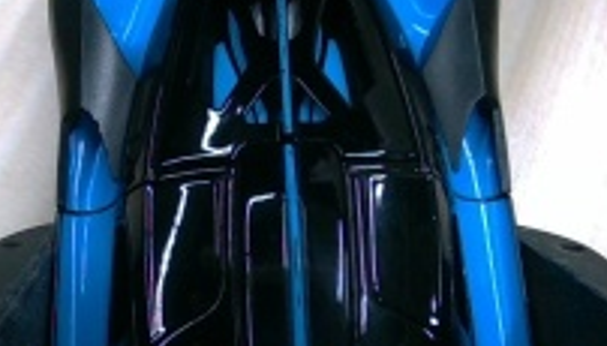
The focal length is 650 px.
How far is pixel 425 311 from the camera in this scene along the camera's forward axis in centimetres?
7.7

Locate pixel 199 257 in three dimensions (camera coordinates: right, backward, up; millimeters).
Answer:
(-12, -76, -10)

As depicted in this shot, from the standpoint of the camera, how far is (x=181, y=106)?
0.08 metres

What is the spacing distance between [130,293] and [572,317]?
51 mm

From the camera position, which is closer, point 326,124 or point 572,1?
point 326,124

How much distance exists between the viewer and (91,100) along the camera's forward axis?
0.264 ft

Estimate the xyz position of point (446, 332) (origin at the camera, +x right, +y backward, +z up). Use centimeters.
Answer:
(1.6, -7.7, -1.9)

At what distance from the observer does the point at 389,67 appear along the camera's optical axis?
0.276ft

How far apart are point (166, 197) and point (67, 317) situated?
0.02 meters

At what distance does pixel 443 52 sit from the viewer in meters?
0.09

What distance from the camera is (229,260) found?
0.247 ft

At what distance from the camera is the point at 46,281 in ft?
0.24

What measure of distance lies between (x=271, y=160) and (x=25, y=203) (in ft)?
0.18

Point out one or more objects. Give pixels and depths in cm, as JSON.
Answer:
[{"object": "blue toy car", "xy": [286, 236], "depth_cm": 7.6}]

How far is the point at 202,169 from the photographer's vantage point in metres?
0.08

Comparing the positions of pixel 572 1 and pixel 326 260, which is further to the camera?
pixel 572 1

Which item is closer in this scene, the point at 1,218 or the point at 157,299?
the point at 157,299
